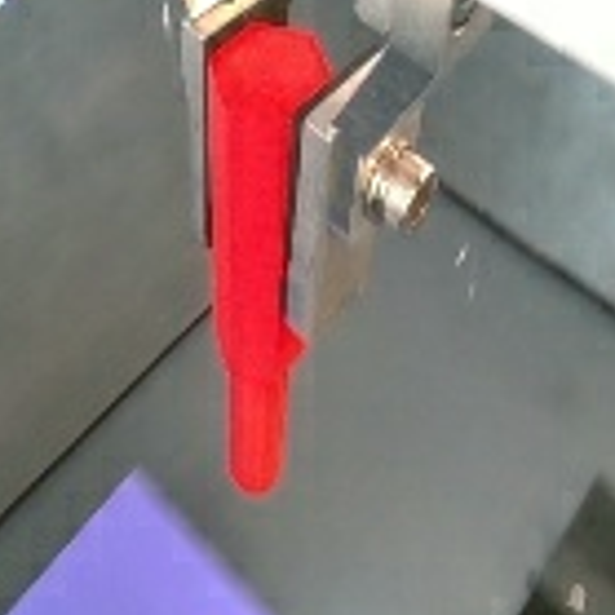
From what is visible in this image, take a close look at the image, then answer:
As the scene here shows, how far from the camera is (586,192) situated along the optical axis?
57.9cm

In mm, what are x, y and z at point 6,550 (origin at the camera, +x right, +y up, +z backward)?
(-192, -116, -417)

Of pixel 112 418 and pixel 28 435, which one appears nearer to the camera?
pixel 28 435

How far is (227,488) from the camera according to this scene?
0.459 meters

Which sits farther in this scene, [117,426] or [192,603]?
[117,426]

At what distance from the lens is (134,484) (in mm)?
393

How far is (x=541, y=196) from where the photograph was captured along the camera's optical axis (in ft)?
1.952

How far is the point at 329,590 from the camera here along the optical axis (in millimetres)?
428

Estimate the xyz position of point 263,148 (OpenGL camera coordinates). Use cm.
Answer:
(-0.8, 2.2, -12.8)

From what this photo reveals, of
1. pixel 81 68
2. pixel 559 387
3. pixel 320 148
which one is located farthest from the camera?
pixel 559 387

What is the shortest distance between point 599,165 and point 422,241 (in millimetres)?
139

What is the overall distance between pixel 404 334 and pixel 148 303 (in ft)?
0.645

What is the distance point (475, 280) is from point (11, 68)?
1.216 ft

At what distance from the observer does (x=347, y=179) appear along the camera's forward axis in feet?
0.398

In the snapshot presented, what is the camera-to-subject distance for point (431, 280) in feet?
1.899

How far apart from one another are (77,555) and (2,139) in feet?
0.690

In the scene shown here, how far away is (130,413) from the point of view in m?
0.482

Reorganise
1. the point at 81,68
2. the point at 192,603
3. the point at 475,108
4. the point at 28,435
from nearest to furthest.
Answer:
1. the point at 192,603
2. the point at 28,435
3. the point at 81,68
4. the point at 475,108

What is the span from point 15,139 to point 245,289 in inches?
13.87

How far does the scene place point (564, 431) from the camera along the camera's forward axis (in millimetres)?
511

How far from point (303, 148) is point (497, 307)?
18.55 inches

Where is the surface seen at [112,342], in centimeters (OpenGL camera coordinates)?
(-13.7, -1.9, -47.9)

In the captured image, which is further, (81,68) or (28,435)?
(81,68)
